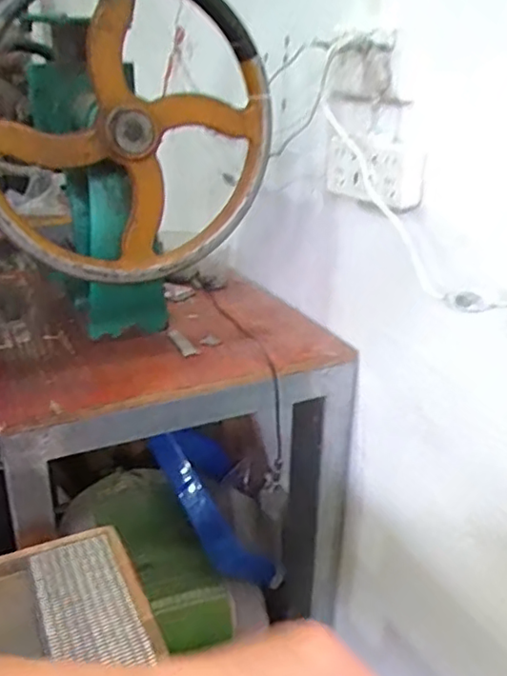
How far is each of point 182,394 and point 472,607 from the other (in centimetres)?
45.1

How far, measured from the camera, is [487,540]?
750mm

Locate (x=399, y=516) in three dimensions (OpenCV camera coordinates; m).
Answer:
(0.208, 0.254, 0.891)

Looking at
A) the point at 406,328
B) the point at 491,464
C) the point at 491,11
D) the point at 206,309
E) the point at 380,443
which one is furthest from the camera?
the point at 206,309

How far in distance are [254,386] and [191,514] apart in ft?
1.33

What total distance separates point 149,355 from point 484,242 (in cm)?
47.6

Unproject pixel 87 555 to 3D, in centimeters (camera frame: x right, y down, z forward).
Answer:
(-18.2, 23.7, 67.8)

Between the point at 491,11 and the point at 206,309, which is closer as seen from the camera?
the point at 491,11

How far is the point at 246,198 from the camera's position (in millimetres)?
837

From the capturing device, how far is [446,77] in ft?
2.18

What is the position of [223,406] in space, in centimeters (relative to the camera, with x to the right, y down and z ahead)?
(-4.1, 9.1, 83.3)

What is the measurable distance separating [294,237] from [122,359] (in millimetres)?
380

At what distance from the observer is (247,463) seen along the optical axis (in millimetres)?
1306

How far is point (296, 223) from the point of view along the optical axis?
1041 millimetres

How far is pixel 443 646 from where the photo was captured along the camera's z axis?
84.0 cm

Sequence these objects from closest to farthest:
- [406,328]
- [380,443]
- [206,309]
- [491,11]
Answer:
1. [491,11]
2. [406,328]
3. [380,443]
4. [206,309]

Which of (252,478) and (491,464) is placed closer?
(491,464)

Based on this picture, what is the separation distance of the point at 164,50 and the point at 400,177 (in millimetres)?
793

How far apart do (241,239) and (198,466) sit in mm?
487

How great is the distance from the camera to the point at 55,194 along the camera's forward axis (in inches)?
65.06

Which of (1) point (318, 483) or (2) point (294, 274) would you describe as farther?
(2) point (294, 274)

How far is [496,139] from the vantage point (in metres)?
0.64

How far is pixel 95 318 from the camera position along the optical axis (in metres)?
0.90
